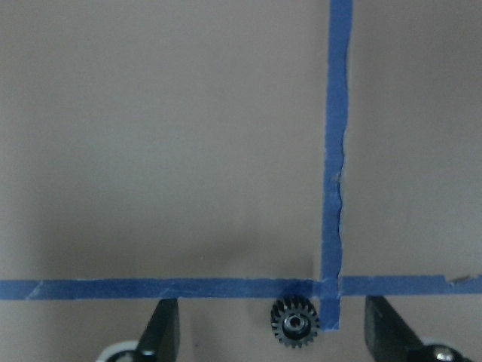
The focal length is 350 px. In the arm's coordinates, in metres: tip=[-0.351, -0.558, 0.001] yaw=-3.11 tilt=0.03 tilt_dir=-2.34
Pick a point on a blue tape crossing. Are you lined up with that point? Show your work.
Blue tape crossing: at (330, 285)
Where the gripper would land: (269, 302)
Error right in the image ≈ 0.030 m
Error up in the image ≈ 0.007 m
Image right, in the arm's axes = (cos(yaw), sin(yaw)) = (cos(-3.11), sin(-3.11)) = (-1.000, -0.032)
Image up, in the arm's axes = (-sin(yaw), cos(yaw)) = (0.032, -1.000)
Move = error right × image right + error up × image up = 0.030 × (-1.000, -0.032) + 0.007 × (0.032, -1.000) = (-0.030, -0.008) m
New position = tip + move = (-0.351, -0.558) + (-0.030, -0.008) = (-0.381, -0.566) m
Length of the move = √((-0.030)² + (-0.008)²) = 0.031 m
Lined up (within 0.02 m)? 0.031 ≥ 0.02, so no
